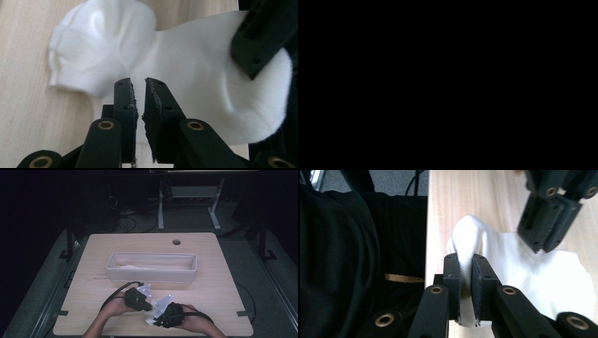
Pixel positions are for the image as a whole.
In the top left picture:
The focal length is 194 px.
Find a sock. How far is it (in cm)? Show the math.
Pixel: (182, 63)
Edge pixels: (47, 56), (288, 91)
Apparent size = √((288 − 47)² + (91 − 56)²) = 244 px
Real size ≈ 14.2 cm
Depth = focal length × real size / apparent size = 194 × 14.2 / 244 = 11.3 cm
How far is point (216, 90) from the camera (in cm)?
8.8
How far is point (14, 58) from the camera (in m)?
0.137
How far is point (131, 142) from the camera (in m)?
0.076
